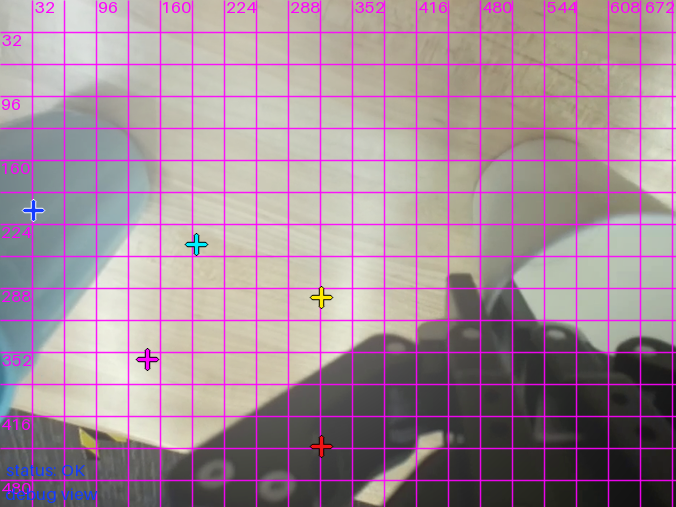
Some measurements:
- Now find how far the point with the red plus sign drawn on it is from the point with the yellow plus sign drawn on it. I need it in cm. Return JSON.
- {"value_cm": 17}
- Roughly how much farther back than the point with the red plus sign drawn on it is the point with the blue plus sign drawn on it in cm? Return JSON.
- {"value_cm": 6}
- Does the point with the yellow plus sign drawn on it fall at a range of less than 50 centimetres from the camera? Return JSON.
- {"value": true}
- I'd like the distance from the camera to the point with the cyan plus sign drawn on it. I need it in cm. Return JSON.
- {"value_cm": 25}
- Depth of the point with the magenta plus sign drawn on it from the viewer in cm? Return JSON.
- {"value_cm": 29}
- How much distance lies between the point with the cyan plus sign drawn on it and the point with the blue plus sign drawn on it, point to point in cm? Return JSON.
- {"value_cm": 10}
